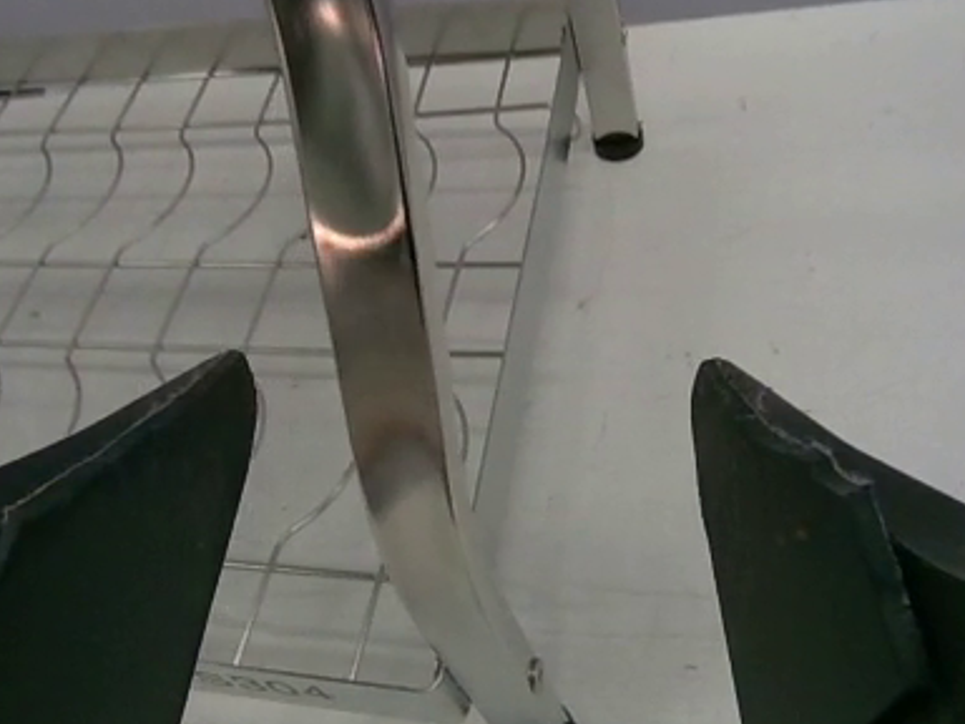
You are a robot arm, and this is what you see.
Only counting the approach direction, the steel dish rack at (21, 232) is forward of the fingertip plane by 25.8cm.
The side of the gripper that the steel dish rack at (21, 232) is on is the left.
